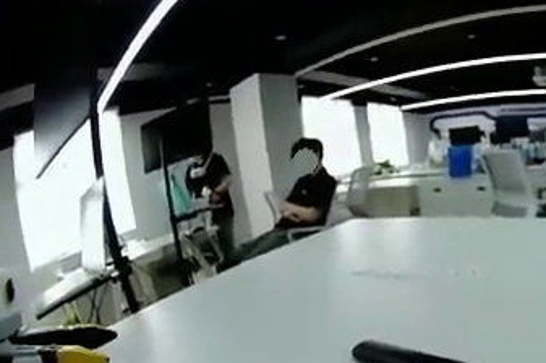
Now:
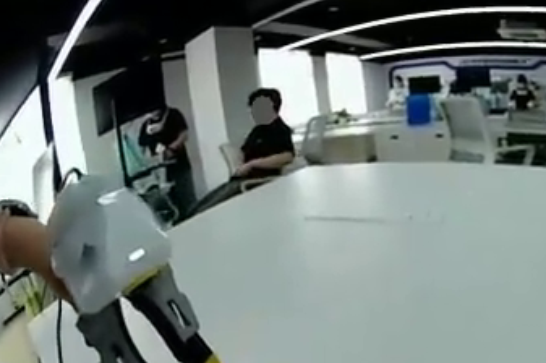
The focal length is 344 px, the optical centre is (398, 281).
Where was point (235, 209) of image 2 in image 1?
[281, 260]
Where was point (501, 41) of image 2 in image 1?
[537, 89]
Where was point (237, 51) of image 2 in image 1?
[281, 98]
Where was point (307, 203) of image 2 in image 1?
[352, 257]
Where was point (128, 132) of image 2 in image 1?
[175, 172]
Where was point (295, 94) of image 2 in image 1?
[338, 145]
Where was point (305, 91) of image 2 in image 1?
[348, 142]
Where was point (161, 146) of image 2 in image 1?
[207, 189]
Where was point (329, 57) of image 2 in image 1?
[371, 107]
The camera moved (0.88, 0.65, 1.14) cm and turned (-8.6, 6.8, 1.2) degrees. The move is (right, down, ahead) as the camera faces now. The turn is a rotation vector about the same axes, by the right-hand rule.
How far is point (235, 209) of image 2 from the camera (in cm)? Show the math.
Same point in image 1: (281, 260)
Lens distortion: too large to triangulate
Depth ~ 84.2 cm
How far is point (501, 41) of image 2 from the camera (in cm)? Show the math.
Same point in image 1: (537, 89)
Lens distortion: too large to triangulate
Depth ~ 424.1 cm
